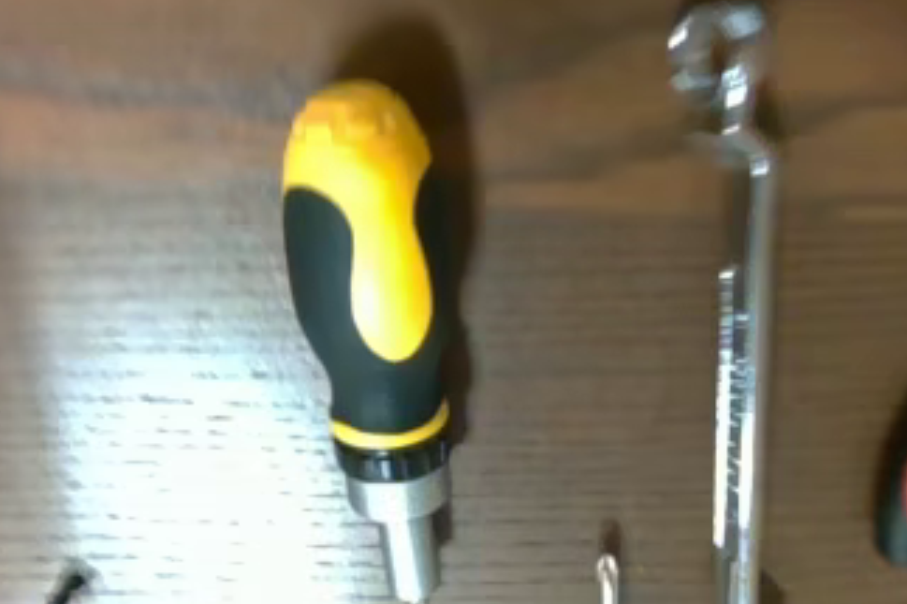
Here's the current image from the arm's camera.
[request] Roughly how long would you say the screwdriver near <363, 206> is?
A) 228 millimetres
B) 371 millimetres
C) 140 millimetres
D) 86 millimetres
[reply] D
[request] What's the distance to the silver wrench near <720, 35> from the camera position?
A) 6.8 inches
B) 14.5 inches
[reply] A
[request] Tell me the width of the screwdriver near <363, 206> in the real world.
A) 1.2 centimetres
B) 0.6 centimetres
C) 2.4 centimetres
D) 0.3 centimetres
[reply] C
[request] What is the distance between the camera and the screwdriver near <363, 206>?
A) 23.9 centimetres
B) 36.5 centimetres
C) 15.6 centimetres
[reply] C
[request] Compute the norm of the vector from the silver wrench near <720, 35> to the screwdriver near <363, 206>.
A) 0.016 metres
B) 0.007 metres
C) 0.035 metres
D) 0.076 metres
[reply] D
